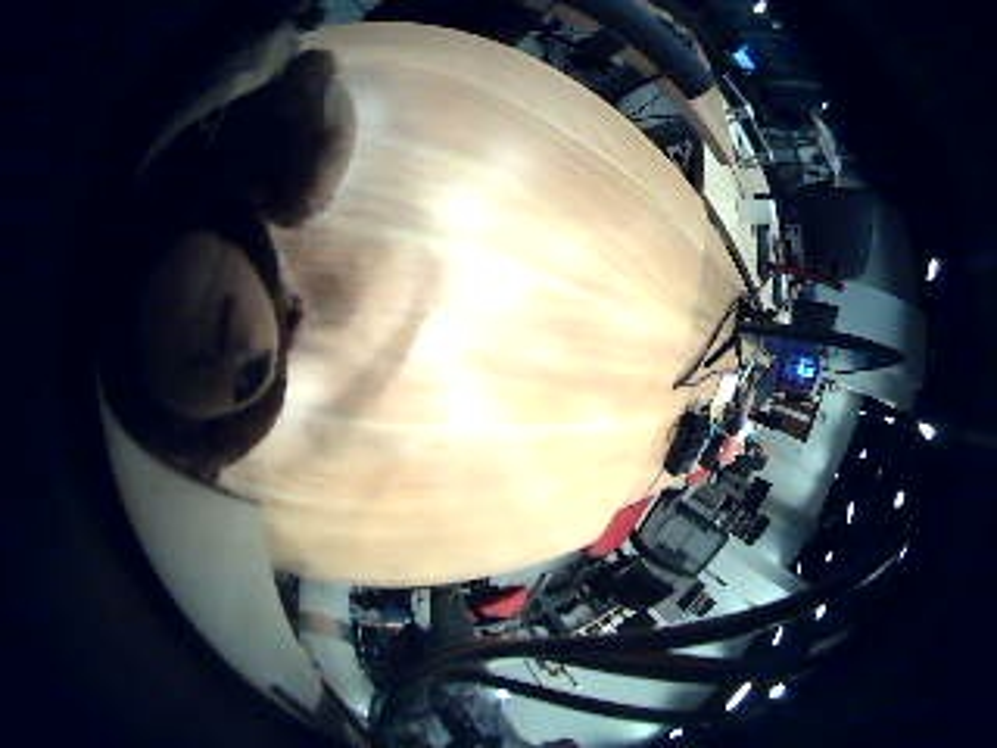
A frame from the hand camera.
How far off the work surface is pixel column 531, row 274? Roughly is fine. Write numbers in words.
Zero centimetres.
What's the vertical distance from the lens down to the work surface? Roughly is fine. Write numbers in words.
Twenty centimetres.
